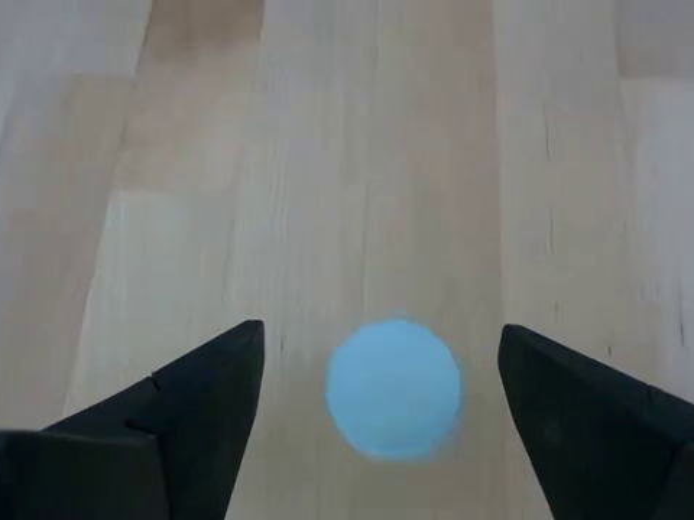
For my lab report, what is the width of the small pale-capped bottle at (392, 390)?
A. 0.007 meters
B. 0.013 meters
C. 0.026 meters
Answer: C. 0.026 meters
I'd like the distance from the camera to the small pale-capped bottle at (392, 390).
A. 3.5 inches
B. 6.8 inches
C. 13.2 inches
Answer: A. 3.5 inches
